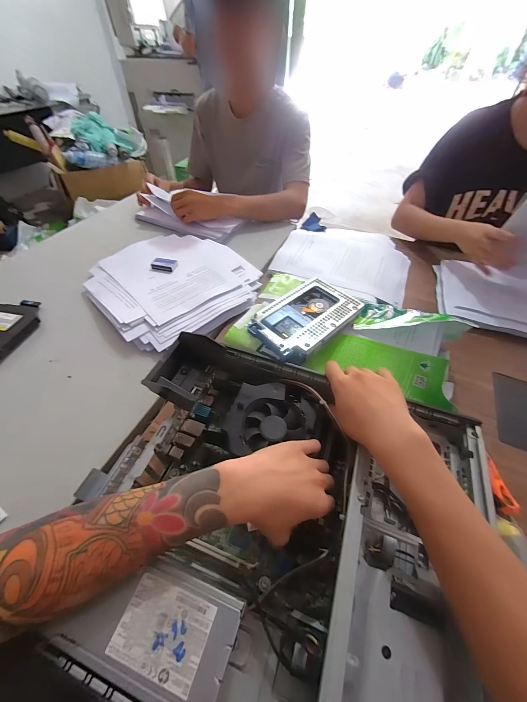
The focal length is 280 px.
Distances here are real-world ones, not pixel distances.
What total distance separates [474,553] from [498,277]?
65.5 cm

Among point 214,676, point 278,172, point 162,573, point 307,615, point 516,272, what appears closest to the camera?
point 214,676

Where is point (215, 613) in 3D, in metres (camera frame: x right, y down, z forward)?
(-0.040, 0.218, 0.230)

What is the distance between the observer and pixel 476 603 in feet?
0.695

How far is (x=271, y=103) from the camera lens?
33.77 inches

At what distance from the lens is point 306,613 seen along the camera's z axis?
0.297m

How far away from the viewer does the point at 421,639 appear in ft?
0.796

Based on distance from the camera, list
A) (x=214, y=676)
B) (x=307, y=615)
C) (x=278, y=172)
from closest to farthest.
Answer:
(x=214, y=676) → (x=307, y=615) → (x=278, y=172)

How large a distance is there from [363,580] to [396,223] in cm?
89.9

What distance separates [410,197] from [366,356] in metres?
0.678

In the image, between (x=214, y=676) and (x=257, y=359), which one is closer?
(x=214, y=676)

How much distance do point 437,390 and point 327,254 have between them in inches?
17.87

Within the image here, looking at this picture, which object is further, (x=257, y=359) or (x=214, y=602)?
(x=257, y=359)

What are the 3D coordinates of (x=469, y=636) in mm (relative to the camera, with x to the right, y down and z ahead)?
(159, 219, 213)

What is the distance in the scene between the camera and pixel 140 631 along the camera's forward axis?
22.3cm

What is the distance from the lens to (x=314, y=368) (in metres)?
0.442

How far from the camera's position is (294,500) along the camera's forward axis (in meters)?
0.269

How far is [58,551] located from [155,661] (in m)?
0.112

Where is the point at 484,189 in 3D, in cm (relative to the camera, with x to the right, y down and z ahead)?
(61.1, -44.7, 76.6)

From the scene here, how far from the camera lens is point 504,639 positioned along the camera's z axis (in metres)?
0.197

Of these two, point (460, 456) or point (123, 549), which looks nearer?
point (123, 549)

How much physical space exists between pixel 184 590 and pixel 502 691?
241mm

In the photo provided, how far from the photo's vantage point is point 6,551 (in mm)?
210
